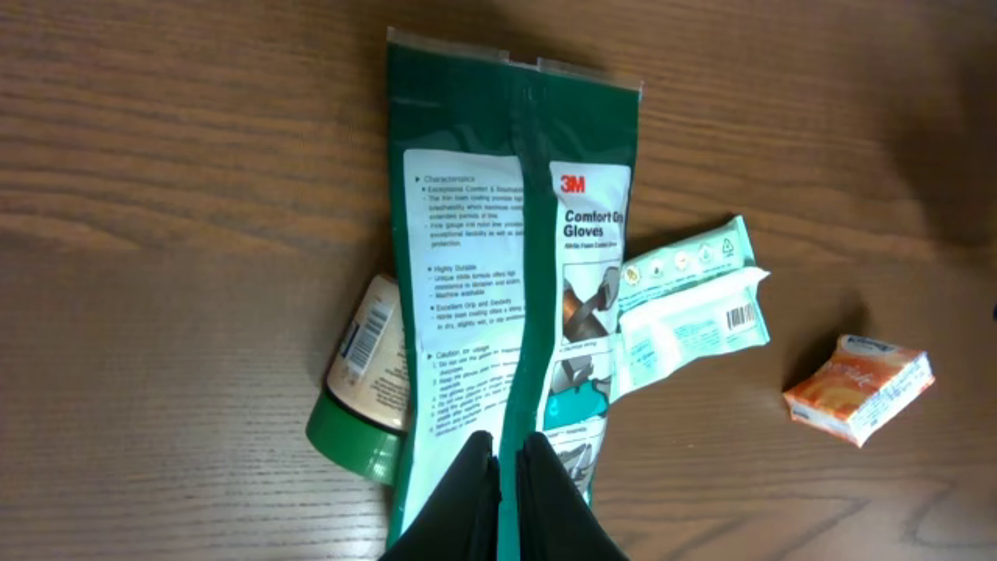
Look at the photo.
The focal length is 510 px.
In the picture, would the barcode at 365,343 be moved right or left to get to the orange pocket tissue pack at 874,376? right
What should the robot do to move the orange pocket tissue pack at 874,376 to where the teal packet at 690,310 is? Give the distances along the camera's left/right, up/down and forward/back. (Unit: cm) 12.1 centimeters to the left / 4.2 centimeters up / 1.2 centimeters back
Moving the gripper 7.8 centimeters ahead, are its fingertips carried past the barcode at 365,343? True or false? false
